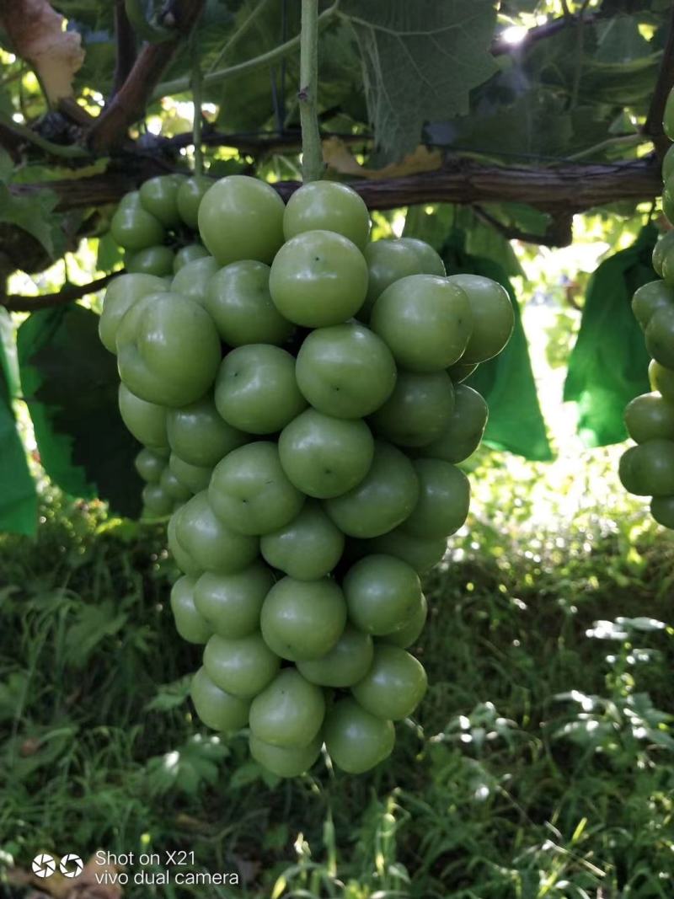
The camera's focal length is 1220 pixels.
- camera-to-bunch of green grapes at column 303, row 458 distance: 38.2 centimetres
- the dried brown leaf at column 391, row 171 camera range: 56.8 centimetres
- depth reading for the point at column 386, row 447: 40.3 centimetres
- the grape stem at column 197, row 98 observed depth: 48.9 centimetres
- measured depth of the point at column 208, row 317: 39.2 centimetres
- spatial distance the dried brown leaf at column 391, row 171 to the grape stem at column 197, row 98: 11.4 centimetres
